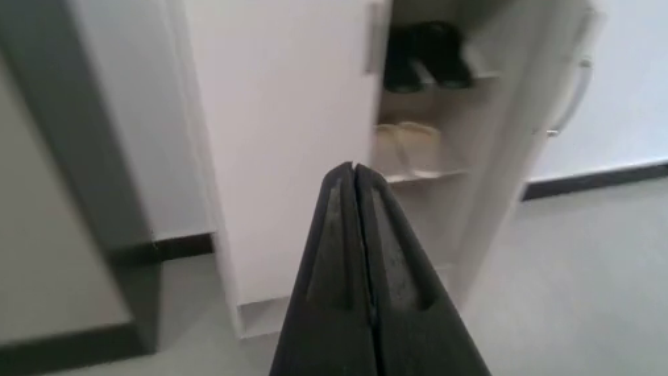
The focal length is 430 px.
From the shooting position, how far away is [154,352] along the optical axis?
997 millimetres

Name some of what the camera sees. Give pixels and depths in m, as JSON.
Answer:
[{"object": "cabinet", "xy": [281, 111], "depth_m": 0.651}]

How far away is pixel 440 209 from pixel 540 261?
36.8 cm

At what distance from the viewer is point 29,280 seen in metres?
0.740

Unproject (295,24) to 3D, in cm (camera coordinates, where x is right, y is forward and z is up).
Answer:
(-5.2, 57.1, 21.4)

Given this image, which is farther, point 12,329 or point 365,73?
point 12,329

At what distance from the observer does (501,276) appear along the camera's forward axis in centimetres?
118.3

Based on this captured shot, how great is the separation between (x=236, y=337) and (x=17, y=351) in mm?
461

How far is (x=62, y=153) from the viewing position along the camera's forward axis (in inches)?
24.64

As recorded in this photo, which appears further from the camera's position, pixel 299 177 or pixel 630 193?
pixel 630 193

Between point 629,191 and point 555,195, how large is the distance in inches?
10.16

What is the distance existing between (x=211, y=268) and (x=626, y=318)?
3.603ft

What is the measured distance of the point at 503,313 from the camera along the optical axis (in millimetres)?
1116

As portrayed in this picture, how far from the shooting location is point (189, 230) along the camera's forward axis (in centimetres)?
117.5

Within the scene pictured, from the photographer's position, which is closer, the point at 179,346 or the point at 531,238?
the point at 179,346

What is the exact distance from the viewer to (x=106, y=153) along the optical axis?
826mm

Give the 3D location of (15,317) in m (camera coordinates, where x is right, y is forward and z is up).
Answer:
(-0.609, 0.793, -0.246)

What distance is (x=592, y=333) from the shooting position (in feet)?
3.594
